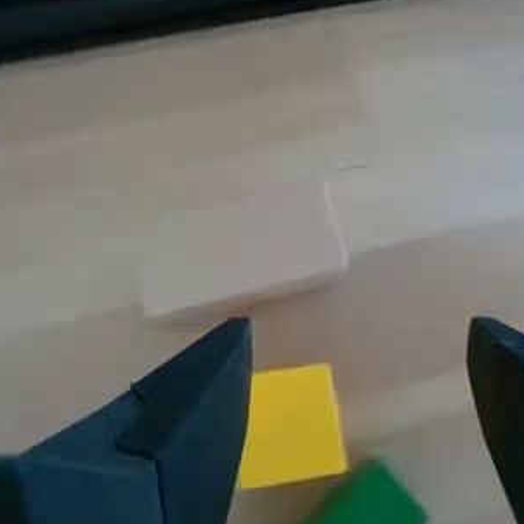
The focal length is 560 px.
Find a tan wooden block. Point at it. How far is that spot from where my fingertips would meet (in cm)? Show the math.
Where the fingertips would meet: pixel (354, 348), depth ≈ 11.0 cm
Tan wooden block: pixel (245, 255), depth ≈ 16.7 cm
Ahead = object depth - fingertip depth = 16.7 - 11.0 = 5.7 cm
Right of the fingertips ≈ -2.7 cm
Down from the fingertips ≈ -1.7 cm
Distance = sqrt(ahead^2 + right^2 + down^2) = sqrt(5.7^2 + (-2.7)^2 + (-1.7)^2) = 6.5 cm
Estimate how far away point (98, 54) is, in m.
0.201
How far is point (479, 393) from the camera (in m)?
0.094
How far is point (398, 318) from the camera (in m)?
0.194
